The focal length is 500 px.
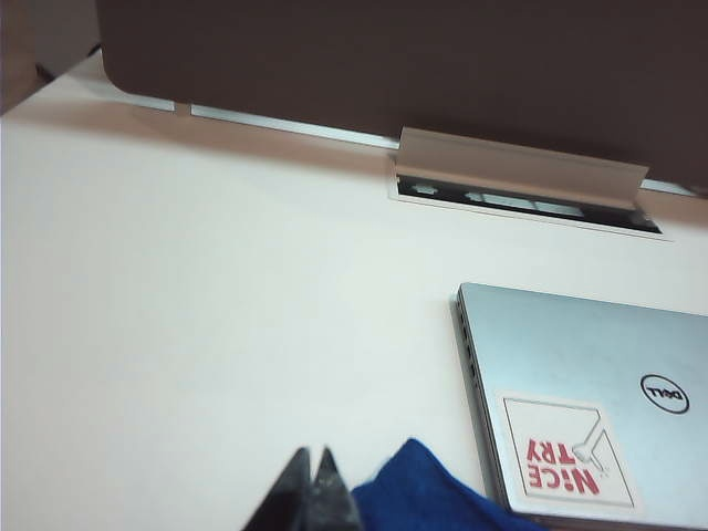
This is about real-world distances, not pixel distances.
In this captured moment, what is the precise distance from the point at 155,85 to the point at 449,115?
411 mm

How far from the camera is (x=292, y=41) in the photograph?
651 millimetres

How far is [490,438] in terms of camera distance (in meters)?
0.363

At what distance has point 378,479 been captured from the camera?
0.312 metres

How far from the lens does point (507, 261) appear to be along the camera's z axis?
1.891 ft

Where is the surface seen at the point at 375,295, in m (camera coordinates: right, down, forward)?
(0.012, 0.028, 0.488)

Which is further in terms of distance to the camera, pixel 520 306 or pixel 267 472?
pixel 520 306

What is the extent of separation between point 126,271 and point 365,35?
41.4cm

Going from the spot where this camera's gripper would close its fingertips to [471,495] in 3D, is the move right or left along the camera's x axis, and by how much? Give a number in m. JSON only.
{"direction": "right", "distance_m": 0.078}

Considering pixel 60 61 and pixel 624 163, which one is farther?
pixel 60 61

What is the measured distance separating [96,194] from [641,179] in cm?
72.4

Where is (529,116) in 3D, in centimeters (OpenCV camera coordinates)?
(23.3, -21.1, 70.9)

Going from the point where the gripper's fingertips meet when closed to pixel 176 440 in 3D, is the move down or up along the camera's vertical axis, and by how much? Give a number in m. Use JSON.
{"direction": "down", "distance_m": 0.078}

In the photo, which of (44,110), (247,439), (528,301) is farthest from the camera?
(44,110)

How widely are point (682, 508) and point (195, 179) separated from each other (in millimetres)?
558

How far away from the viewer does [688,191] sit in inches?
32.60

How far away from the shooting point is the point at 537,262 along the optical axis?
585 mm

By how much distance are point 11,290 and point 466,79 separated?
0.569 m

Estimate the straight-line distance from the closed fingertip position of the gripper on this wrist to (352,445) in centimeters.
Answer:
27.7

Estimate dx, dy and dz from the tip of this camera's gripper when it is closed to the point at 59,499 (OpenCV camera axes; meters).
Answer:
(-0.170, 0.099, 0.201)

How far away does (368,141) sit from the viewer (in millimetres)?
768

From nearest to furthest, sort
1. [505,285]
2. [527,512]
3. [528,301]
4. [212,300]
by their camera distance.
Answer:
[527,512] < [212,300] < [528,301] < [505,285]

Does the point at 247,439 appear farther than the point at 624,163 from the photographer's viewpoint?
No

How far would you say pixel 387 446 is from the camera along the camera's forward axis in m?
0.361

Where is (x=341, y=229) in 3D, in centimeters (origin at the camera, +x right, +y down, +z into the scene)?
(-2.5, -4.2, 56.7)

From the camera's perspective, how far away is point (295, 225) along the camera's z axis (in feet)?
1.835

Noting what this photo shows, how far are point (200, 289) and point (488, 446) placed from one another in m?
0.275
